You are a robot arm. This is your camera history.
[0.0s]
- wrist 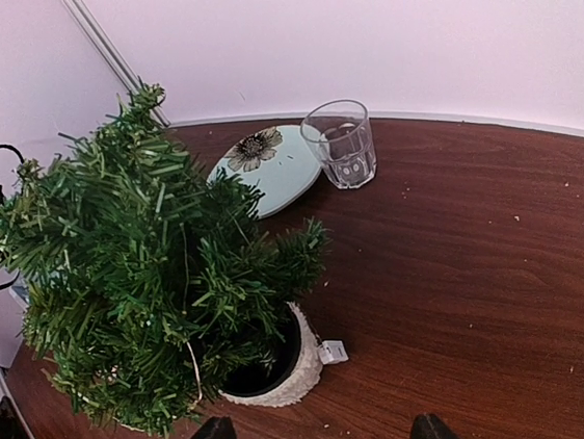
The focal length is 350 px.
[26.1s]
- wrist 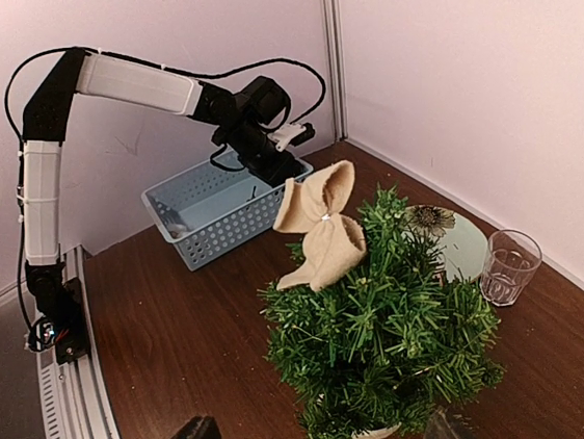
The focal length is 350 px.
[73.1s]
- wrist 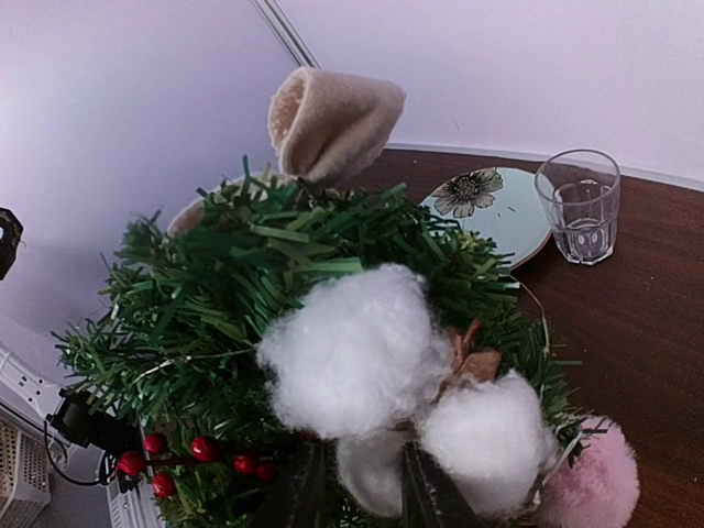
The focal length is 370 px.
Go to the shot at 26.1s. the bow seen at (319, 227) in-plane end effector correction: Left by 0.0 cm, then up by 0.3 cm.
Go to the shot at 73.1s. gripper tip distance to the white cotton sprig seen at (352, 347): 4.1 cm.
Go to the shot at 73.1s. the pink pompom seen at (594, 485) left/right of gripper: Right.
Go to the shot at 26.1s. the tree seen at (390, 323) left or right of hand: Right.
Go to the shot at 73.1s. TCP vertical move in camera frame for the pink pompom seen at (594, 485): Down.
